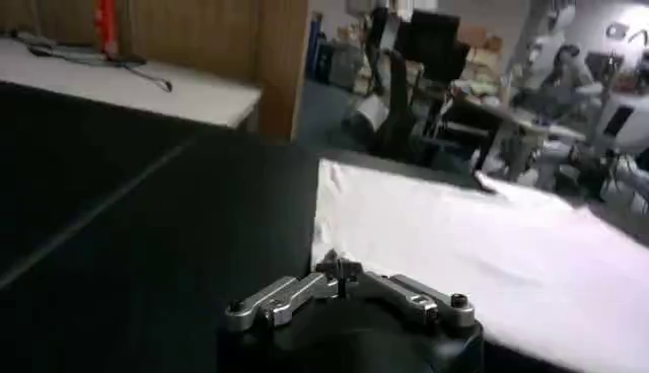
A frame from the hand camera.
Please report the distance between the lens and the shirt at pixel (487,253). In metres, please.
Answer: 0.464 metres
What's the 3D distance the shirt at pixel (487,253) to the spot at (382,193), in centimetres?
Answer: 19.2 centimetres
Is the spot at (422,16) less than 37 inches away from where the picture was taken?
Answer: no
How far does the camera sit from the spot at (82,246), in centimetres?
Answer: 34.8 centimetres
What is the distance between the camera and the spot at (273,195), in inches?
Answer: 20.3 inches
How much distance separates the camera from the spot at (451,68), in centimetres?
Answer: 244.3 centimetres
